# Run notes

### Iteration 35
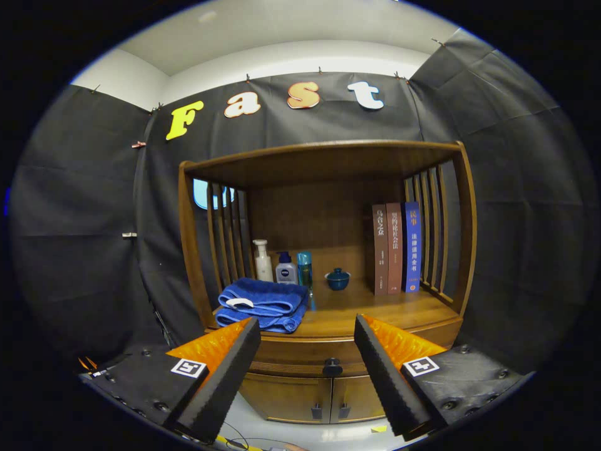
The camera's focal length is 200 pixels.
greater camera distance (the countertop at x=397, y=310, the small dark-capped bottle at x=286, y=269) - The small dark-capped bottle.
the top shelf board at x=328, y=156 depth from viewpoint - 367 mm.
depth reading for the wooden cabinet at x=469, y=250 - 282 mm.

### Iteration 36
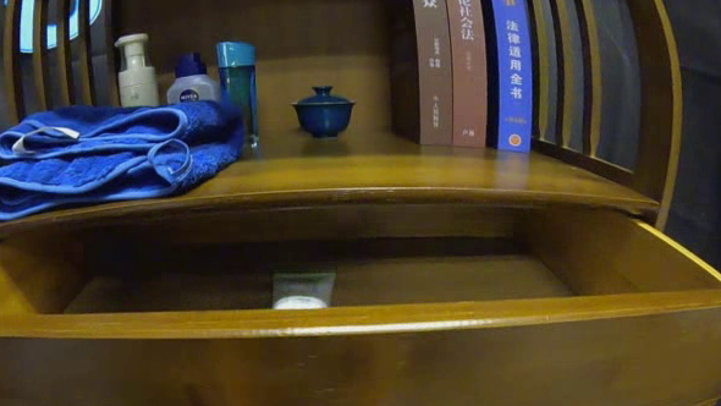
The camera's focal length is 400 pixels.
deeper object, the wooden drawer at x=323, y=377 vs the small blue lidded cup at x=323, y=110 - The small blue lidded cup.

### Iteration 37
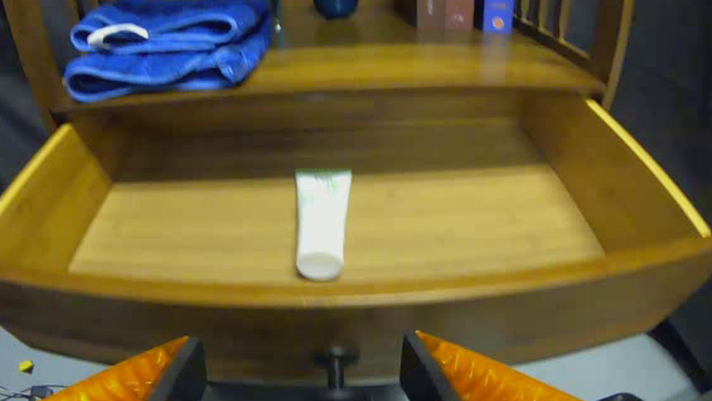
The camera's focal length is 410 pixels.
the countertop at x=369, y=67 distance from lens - 353 mm.
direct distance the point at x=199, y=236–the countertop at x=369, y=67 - 231 mm.

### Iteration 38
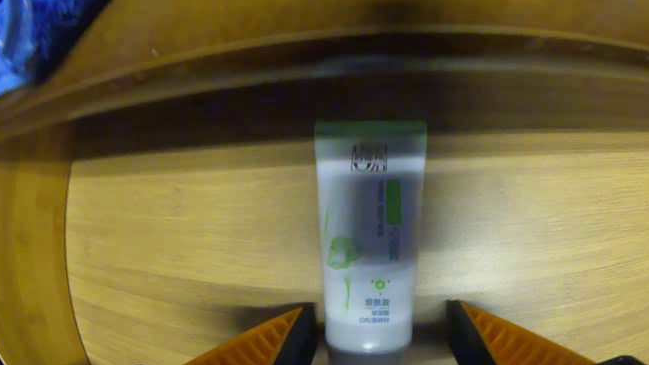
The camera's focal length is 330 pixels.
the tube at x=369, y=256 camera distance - 126 mm.
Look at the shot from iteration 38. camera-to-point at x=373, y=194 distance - 125 mm.
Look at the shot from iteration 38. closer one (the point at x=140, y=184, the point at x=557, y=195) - The point at x=557, y=195.
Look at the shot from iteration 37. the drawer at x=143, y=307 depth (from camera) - 165 mm.
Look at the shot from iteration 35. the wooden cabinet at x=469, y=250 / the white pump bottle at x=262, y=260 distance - 511 mm.
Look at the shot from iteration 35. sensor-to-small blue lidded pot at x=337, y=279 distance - 543 mm.
